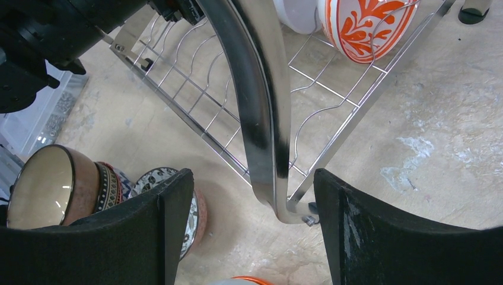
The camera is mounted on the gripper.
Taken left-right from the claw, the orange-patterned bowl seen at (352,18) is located 8 centimetres right.
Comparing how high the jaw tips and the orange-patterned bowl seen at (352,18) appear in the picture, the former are lower.
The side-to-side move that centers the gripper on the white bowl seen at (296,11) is 4 centimetres right.
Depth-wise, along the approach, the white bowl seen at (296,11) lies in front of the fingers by 17 centimetres.
